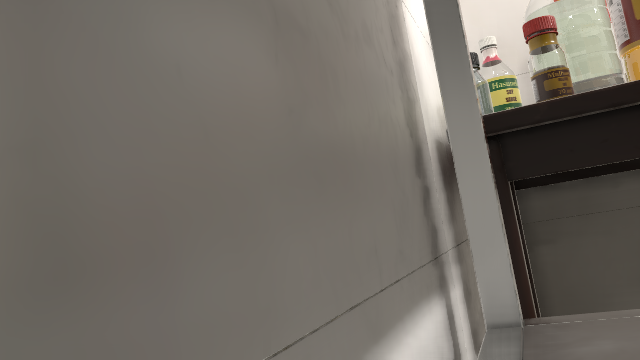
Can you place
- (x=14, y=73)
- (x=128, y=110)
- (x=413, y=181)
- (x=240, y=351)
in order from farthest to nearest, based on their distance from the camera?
(x=413, y=181) → (x=240, y=351) → (x=128, y=110) → (x=14, y=73)

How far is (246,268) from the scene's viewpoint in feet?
0.51

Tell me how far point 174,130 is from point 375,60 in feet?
0.87

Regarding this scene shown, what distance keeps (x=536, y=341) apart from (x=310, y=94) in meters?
0.26

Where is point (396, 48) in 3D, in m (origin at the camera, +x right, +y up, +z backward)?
(0.070, 0.120, -0.470)

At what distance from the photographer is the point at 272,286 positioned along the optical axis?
16.8 cm

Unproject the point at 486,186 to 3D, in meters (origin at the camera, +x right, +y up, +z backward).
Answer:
(0.142, -0.006, -0.440)

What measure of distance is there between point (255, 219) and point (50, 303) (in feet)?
0.26

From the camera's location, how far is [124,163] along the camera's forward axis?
0.12 m

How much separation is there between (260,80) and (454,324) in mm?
363

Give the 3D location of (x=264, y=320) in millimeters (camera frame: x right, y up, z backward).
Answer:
(-17, -43, -159)

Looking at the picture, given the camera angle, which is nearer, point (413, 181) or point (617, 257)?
point (413, 181)

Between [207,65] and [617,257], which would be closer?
[207,65]

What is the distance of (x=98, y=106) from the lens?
11.2 centimetres

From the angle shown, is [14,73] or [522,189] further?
[522,189]

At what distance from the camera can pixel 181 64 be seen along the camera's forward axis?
14.4 centimetres

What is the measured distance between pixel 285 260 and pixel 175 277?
2.39 inches

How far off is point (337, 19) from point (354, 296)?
0.16 meters

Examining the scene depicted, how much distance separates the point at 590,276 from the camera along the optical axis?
90.3 cm

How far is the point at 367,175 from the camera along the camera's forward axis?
299 mm

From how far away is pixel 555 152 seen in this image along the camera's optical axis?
54.1 centimetres

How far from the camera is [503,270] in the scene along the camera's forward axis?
43.2 cm

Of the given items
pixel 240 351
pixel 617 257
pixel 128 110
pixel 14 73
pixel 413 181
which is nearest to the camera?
pixel 14 73
